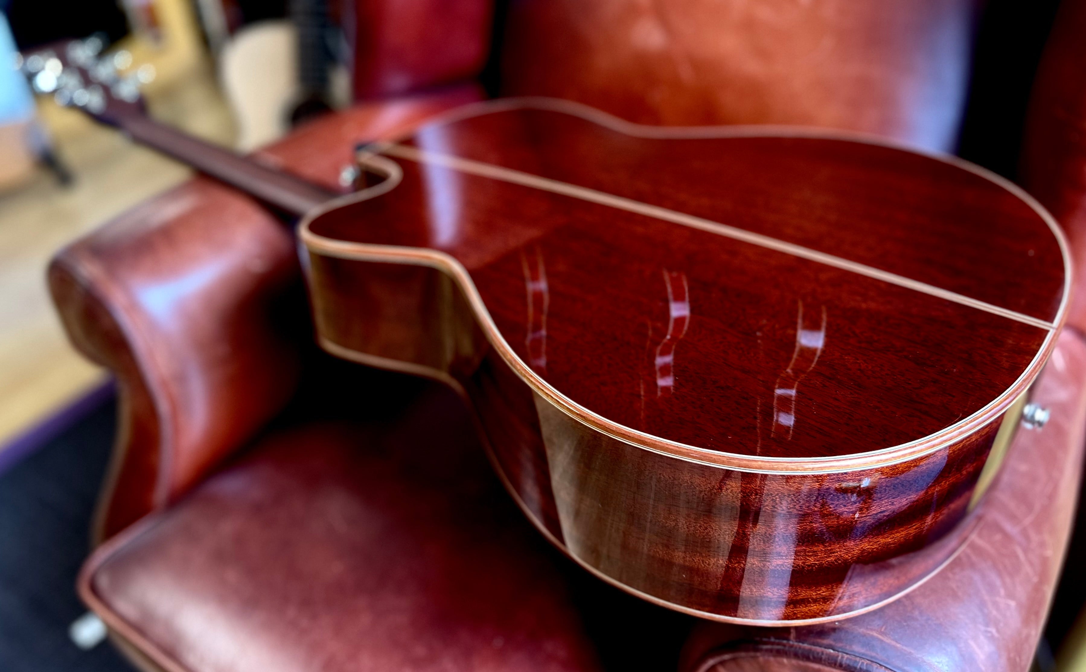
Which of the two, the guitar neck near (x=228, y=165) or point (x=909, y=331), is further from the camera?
The guitar neck near (x=228, y=165), it's more distant.
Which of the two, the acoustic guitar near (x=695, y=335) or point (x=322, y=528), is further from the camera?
Point (x=322, y=528), it's more distant.
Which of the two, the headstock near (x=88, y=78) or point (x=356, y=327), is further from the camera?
The headstock near (x=88, y=78), it's more distant.
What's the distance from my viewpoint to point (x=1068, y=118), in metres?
The depth is 0.790 m.
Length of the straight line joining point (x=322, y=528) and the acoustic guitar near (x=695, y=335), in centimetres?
Best guess: 44.6 cm.
